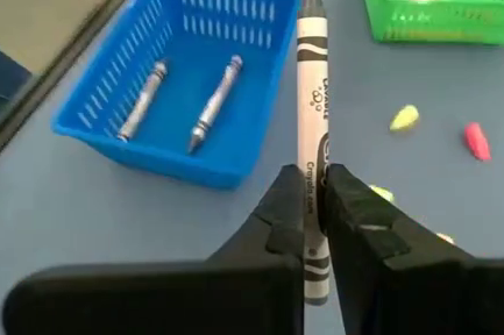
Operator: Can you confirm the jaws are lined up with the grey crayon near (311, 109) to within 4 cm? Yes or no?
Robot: Yes
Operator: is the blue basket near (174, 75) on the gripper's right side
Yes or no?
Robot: No
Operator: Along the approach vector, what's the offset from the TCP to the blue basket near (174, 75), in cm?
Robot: About 19.4 cm.
